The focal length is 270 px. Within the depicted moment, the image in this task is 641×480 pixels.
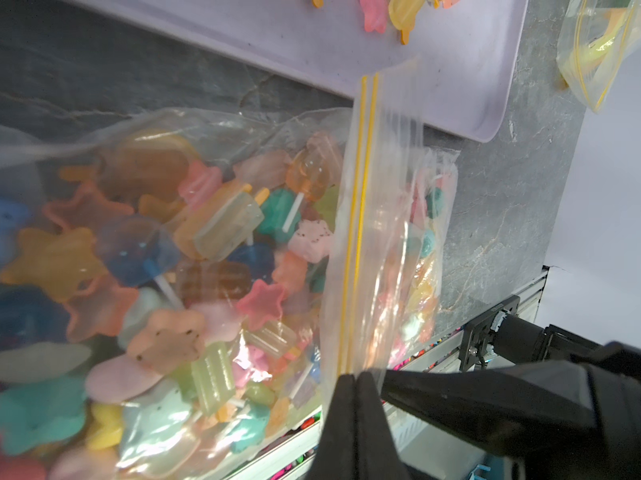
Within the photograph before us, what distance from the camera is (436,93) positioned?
184mm

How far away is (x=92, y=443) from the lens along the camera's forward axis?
9.8cm

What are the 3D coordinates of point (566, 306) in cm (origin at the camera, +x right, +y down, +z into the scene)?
(54.2, 13.7, 54.1)

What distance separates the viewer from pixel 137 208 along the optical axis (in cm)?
9.2

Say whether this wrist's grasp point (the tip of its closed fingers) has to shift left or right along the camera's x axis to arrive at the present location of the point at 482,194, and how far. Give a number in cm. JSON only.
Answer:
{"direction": "right", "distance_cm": 16.3}

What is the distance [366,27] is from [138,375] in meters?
0.173

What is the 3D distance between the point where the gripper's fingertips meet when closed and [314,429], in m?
0.130

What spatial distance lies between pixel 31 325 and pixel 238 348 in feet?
0.198

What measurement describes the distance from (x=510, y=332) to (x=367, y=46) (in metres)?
0.395

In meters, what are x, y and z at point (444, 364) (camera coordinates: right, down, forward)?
(0.155, 0.145, 0.322)

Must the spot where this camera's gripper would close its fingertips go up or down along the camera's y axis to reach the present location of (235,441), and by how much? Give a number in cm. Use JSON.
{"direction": "down", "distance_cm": 4.1}

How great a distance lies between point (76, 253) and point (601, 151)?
2.385 feet

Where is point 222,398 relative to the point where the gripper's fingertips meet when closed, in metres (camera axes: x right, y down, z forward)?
(-0.051, 0.013, 0.025)

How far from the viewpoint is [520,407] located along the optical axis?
0.082 m

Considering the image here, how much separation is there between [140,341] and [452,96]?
23.1 centimetres

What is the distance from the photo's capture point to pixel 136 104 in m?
0.099

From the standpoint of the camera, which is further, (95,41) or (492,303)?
(492,303)

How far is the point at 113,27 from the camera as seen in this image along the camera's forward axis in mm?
92

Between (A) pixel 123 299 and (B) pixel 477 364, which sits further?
(B) pixel 477 364

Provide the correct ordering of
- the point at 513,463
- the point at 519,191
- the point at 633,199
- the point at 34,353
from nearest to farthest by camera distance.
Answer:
the point at 34,353 < the point at 513,463 < the point at 519,191 < the point at 633,199

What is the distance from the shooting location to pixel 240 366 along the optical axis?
120 mm

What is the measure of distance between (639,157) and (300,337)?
2.213 ft

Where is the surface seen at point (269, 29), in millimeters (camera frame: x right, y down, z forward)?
(-20, -82, 114)

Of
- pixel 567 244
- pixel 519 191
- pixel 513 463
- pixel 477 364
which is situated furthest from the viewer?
pixel 567 244

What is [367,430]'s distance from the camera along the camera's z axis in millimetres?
68

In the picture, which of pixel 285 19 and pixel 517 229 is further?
pixel 517 229

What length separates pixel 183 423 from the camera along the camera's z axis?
11.0 cm
